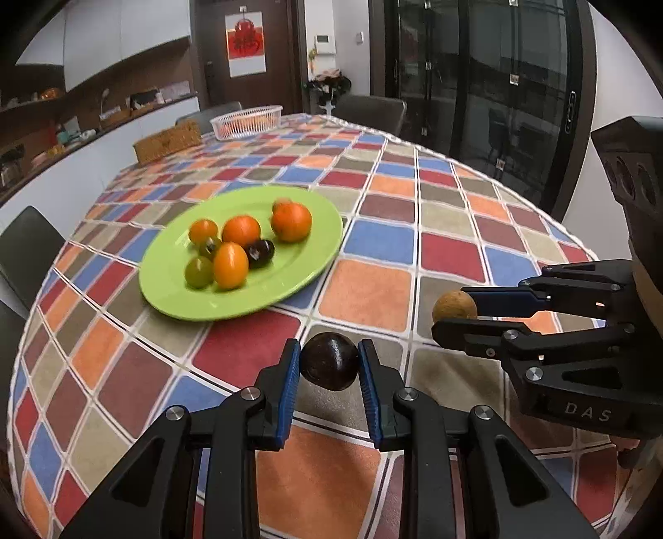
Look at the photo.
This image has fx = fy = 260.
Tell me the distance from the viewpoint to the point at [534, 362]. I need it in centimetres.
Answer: 7.4 centimetres
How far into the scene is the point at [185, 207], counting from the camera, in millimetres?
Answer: 342 millimetres
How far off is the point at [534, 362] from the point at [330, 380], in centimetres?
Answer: 8.9 centimetres
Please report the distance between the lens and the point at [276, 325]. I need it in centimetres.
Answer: 18.4 centimetres
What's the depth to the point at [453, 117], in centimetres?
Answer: 116.6 centimetres
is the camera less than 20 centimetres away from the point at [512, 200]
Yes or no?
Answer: No
